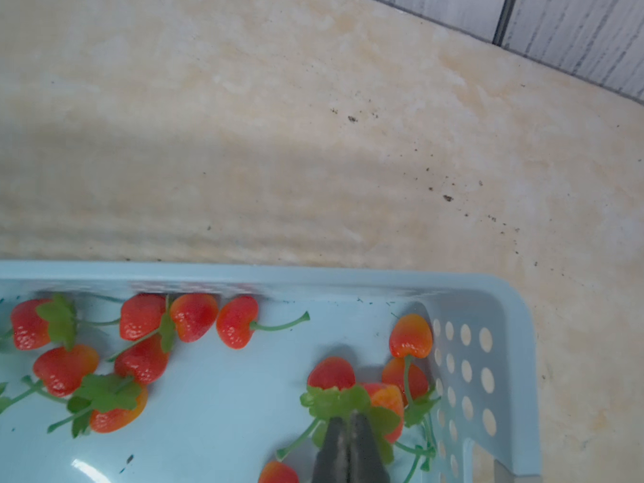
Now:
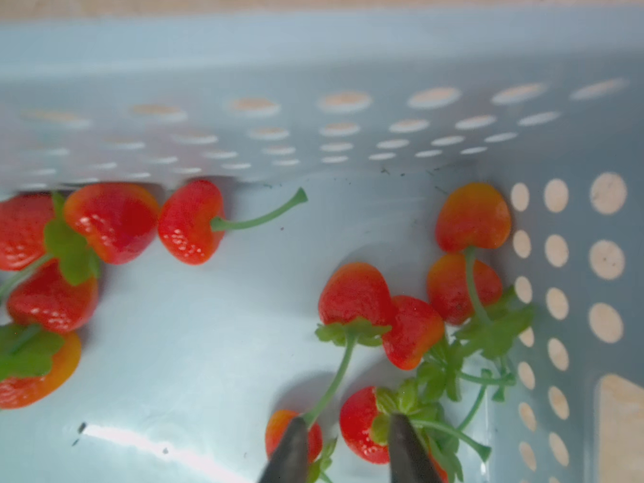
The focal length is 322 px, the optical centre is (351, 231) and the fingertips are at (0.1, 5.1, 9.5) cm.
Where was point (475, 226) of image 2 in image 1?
[412, 341]
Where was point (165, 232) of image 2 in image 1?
[223, 328]
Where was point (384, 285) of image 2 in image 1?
[352, 374]
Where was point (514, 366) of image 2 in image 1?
[435, 442]
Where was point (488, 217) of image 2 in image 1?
[419, 337]
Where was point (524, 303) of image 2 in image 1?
[439, 395]
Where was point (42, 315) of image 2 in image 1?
[138, 370]
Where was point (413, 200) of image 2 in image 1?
[376, 320]
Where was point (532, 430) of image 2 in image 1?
out of view
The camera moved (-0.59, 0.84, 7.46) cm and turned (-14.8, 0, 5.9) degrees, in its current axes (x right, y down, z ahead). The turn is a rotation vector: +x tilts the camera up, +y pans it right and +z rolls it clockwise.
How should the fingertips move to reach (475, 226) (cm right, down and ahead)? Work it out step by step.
Match in image 1: (412, 341)
Lens distortion: small
With the camera's turn undone = (412, 341) rotated by (14.8, 0, -5.9) degrees = (415, 248)
Disparity in x = 415 - 475 = -60 px
Pixels from centre = 415 - 351 = 64 px
Depth = (focal length × move right - pixels from centre × move ahead) / disparity = (322 × (-0.59) - 64 × 7.46) / (-60) = (-189.98 - 477.44) / (-60) = -667.42 / (-60) = 11.1 cm
Right of the camera = (x - centre x) × depth / focal length = (475 - 351) × 11.1 / 322 = 4.3 cm
Down from the camera = (y - centre y) × depth / focal length = (226 - 231) × 11.1 / 322 = -0.2 cm
Offset = (right, down, depth) - fingertips = (4.3, -0.2, 11.1) - (0.1, 5.1, 9.5) = (4.2, -5.3, 1.6) cm
Between the fingers? no
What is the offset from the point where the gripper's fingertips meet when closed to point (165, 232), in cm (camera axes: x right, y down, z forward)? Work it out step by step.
Match in image 1: (223, 328)
Lens distortion: small
With the camera's turn undone = (223, 328) rotated by (14.8, 0, -5.9) degrees = (235, 254)
Disparity in x = 235 - 165 = 70 px
Pixels from centre = 235 - 351 = -116 px
Depth = (focal length × move right - pixels from centre × move ahead) / disparity = (322 × (-0.59) - (-116) × 7.46) / 70 = (-189.98 - (-865.36)) / 70 = 675.38 / 70 = 9.6 cm
Right of the camera = (x - centre x) × depth / focal length = (165 - 351) × 9.6 / 322 = -5.5 cm
Down from the camera = (y - centre y) × depth / focal length = (232 - 231) × 9.6 / 322 = 0.0 cm
Offset = (right, down, depth) - fingertips = (-5.5, 0.0, 9.6) - (0.1, 5.1, 9.5) = (-5.6, -5.1, 0.1) cm
Between the fingers? no
